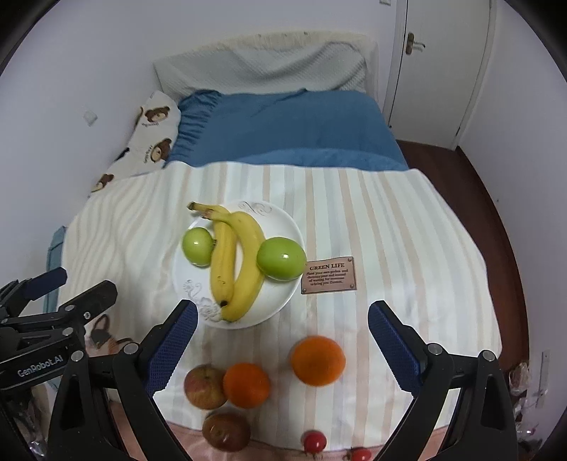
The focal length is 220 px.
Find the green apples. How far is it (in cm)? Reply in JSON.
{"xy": [281, 259], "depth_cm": 25.7}
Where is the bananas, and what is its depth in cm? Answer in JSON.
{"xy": [230, 262], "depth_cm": 28.4}
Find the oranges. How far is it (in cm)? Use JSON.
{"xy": [318, 360], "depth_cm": 20.8}
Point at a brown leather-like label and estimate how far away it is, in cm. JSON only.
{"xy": [328, 275], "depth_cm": 28.2}
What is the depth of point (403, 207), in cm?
31.5
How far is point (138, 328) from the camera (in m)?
0.258
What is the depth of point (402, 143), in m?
1.575
